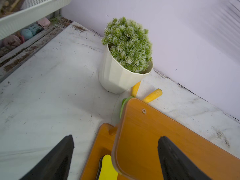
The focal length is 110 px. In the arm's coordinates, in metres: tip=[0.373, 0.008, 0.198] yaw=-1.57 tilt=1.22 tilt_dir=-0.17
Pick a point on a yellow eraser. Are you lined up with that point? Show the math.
Yellow eraser: pixel (107, 168)
Going straight down, the gripper lands at: (77, 165)
Offset right in the picture: about 0.052 m
Offset up in the picture: about -0.005 m
Picture right, in the arm's axes = (cos(yaw), sin(yaw)) = (cos(-1.57), sin(-1.57)) = (0.001, -1.000)
Picture up, in the arm's axes = (-sin(yaw), cos(yaw)) = (1.000, 0.001)
Move = offset right * picture right + offset up * picture up = 0.052 * (0.001, -1.000) + (-0.005) * (1.000, 0.001) = (-0.005, -0.052) m
New position = tip + move = (0.373, 0.008) + (-0.005, -0.052) = (0.368, -0.044) m
Length of the move = sqrt((-0.005)^2 + (-0.052)^2) = 0.052 m
Lined up (within 0.02 m)? 0.052 >= 0.02, so no
